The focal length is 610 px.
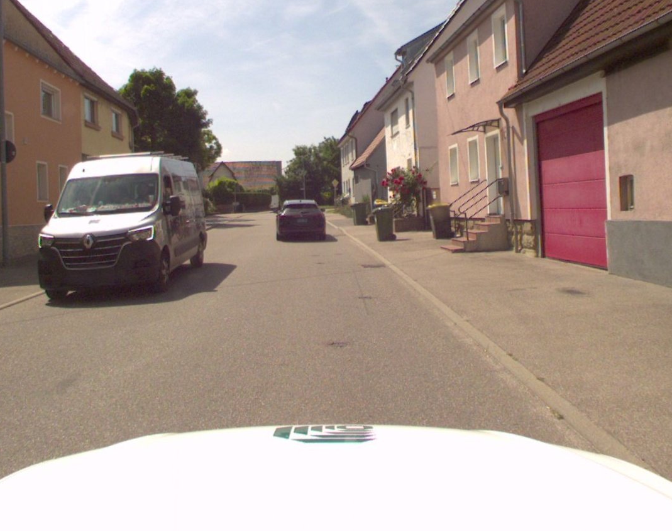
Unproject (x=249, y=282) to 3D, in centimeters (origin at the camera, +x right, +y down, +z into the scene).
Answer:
(-161, 27, 1118)

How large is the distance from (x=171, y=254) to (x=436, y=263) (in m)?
5.54

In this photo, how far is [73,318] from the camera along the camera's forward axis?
8311mm

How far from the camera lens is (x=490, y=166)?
1566 centimetres

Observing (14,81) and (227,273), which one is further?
(14,81)

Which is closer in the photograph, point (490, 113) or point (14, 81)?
point (490, 113)

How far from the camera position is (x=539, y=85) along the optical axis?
1164cm

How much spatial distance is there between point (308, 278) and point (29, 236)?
10.6m

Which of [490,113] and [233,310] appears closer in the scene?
[233,310]

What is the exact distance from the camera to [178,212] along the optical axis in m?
11.3

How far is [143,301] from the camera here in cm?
947

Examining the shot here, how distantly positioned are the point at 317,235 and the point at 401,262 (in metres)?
8.19

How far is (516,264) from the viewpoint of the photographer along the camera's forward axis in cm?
1211

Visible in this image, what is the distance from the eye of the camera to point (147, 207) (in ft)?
35.9

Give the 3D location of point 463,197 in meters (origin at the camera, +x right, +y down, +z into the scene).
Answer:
(3.69, -2.02, 17.92)

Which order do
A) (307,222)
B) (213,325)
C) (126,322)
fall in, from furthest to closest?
(307,222) → (126,322) → (213,325)

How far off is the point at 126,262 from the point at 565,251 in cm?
829

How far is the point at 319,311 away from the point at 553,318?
299cm

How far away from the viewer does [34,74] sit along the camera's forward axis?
18.2 meters

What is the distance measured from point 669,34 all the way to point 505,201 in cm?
670

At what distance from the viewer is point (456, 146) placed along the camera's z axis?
59.3 ft

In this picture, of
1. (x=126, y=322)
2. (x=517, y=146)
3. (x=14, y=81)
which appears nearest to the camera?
(x=126, y=322)

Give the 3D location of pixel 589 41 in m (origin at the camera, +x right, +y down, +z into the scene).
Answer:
(4.31, -3.80, 10.20)
